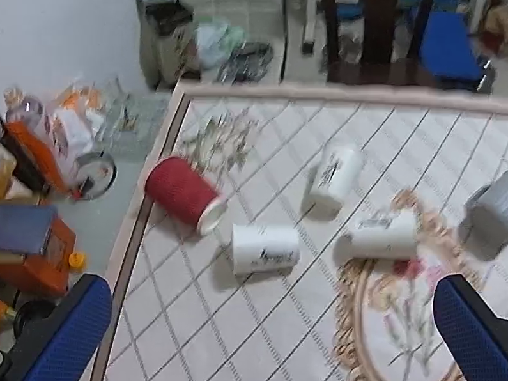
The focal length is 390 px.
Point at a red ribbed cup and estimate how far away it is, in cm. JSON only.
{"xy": [176, 185], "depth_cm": 56.1}
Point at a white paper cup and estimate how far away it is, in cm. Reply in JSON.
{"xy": [258, 246], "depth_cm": 50.3}
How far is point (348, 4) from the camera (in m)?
2.199
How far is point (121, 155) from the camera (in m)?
0.711
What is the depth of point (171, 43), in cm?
112.8
